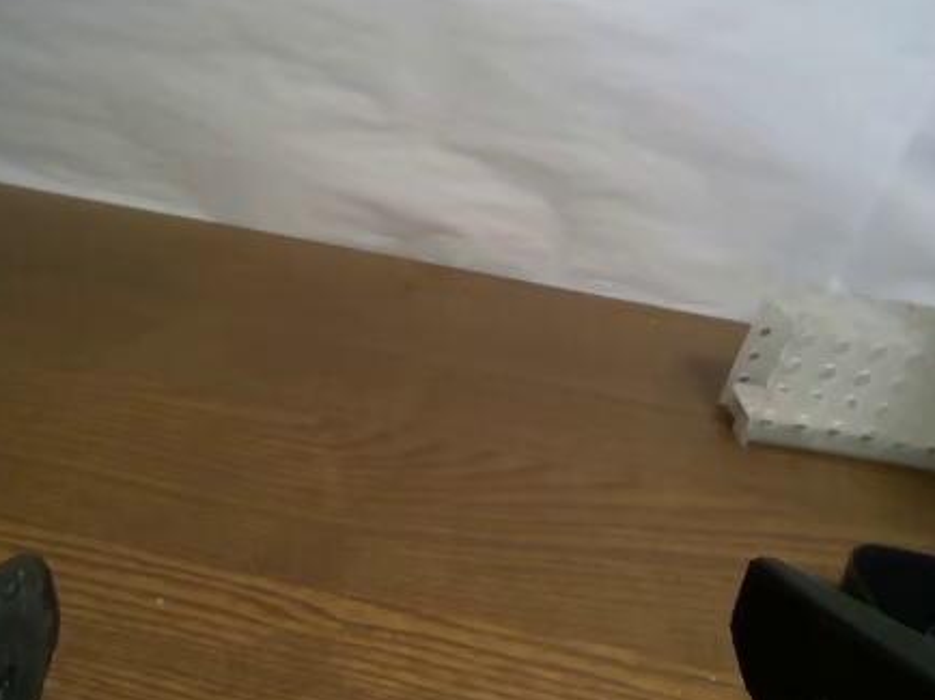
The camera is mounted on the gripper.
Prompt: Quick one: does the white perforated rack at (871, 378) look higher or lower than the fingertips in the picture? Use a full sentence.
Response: The white perforated rack at (871, 378) is higher in the picture.

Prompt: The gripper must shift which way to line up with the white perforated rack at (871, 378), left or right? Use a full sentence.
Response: To bring the tool in line with the white perforated rack, nudge it right.

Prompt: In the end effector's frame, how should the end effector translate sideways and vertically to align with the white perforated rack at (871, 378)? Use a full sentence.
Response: To center the white perforated rack at (871, 378) on the tool axis, the gripper moves 287 mm to the right and 133 mm down.

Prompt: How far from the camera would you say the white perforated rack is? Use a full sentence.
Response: In this image, the depth of the white perforated rack is roughly 427 mm.

